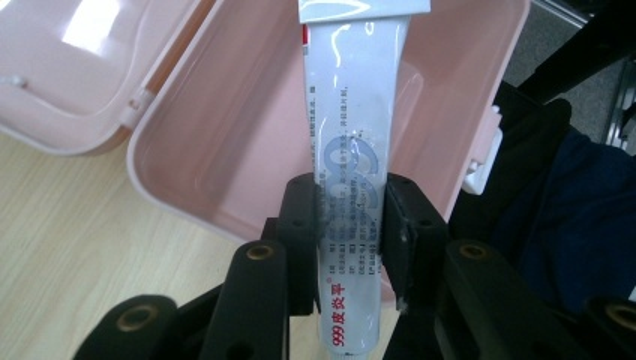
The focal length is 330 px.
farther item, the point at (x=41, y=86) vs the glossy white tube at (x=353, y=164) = The point at (x=41, y=86).
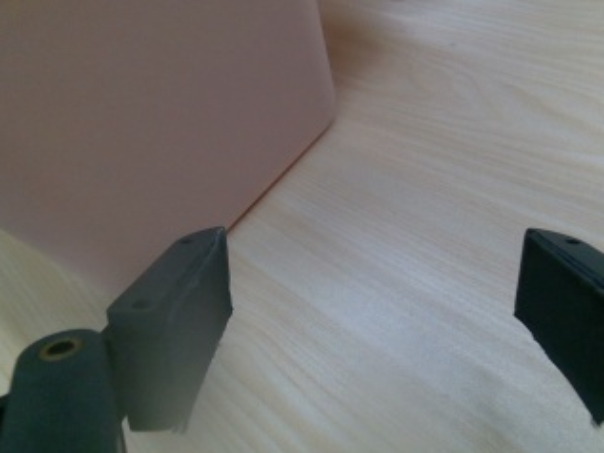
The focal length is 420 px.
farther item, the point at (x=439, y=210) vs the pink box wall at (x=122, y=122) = The point at (x=439, y=210).
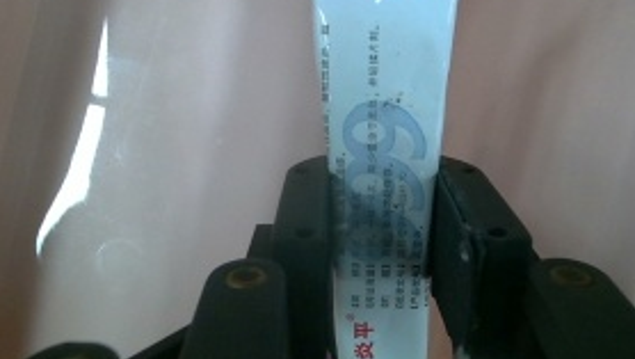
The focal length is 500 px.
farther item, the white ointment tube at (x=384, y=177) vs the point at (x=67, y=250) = The point at (x=67, y=250).
